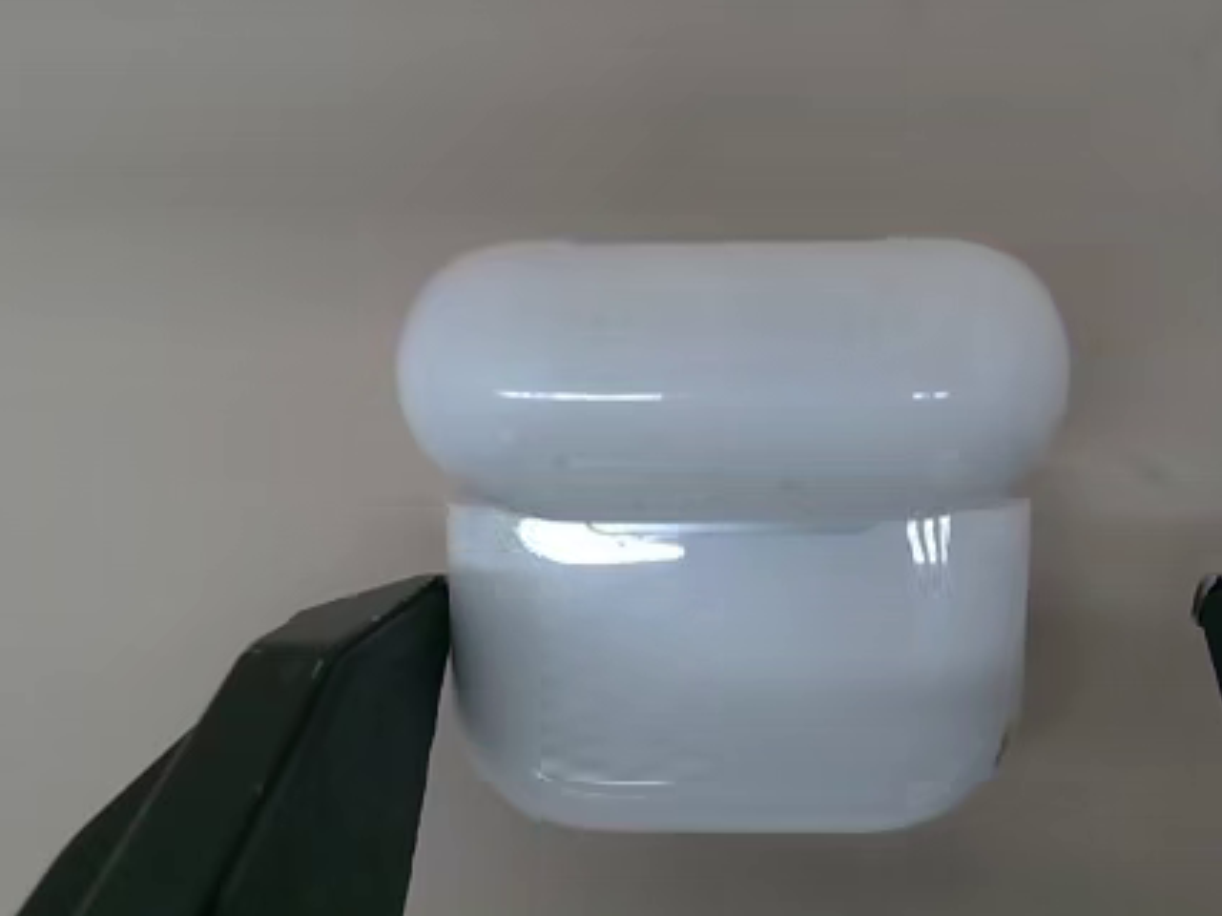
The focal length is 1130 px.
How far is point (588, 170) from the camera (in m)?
0.102
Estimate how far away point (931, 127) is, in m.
0.101
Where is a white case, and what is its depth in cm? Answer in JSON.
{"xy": [734, 539], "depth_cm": 8.8}
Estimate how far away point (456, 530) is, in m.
0.090
